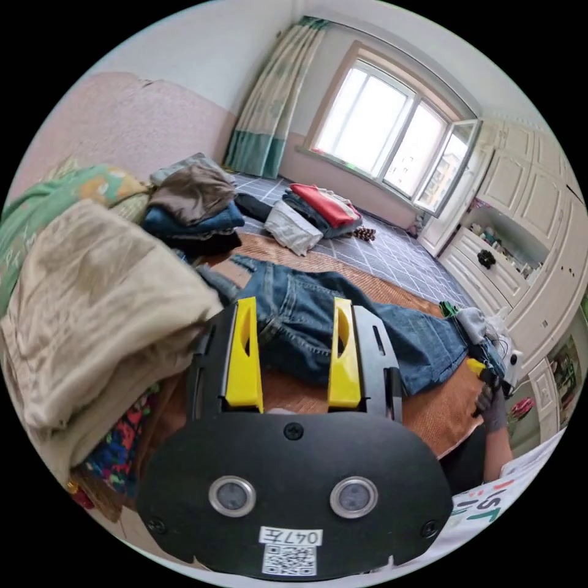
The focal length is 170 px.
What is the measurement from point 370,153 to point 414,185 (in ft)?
3.410

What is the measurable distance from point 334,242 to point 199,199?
94.9 centimetres

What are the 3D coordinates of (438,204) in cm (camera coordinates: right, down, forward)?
(231.2, -152.7, 194.9)

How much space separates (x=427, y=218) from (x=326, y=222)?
2.732m

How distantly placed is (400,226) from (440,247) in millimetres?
960

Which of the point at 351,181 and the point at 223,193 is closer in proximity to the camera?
the point at 223,193

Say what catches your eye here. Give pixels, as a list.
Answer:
- brown woven mat (432, 411)
- blue jeans (414, 337)

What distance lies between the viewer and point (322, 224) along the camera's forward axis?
39.86 inches

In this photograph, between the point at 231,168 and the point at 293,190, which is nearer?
the point at 293,190

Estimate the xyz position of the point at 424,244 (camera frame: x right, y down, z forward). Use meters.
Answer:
(2.269, -0.953, 2.446)

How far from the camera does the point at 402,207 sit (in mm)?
2506

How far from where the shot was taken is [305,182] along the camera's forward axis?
95.69 inches

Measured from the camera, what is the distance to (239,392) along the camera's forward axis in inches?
2.49

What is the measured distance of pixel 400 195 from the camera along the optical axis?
2.425 m

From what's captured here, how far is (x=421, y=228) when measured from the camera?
8.251 ft

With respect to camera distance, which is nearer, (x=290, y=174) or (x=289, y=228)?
(x=289, y=228)

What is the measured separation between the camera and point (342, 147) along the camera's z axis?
7.050 ft

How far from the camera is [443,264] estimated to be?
2.049 m
